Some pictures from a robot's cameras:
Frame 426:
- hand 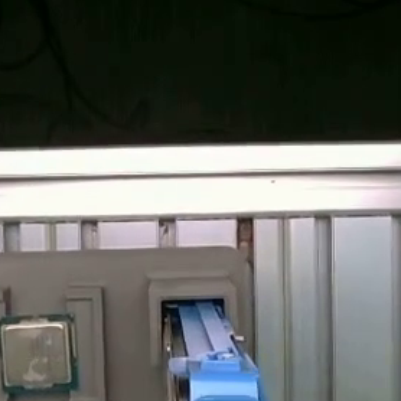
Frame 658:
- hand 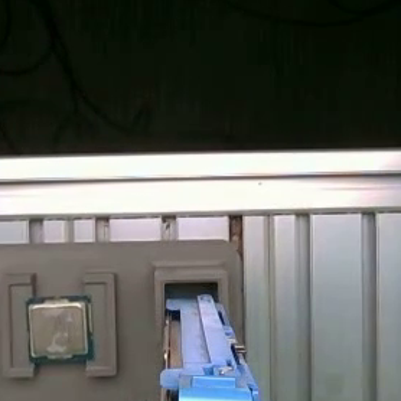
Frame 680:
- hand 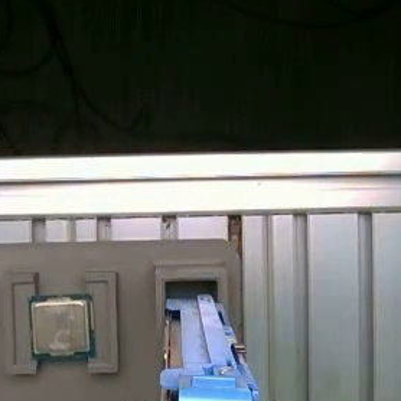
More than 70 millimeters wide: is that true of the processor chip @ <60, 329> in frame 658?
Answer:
No
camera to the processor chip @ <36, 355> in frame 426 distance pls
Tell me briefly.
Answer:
Depth: 272 millimeters.
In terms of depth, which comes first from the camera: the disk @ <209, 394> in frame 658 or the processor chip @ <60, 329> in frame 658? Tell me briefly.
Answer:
The disk is nearer the lens.
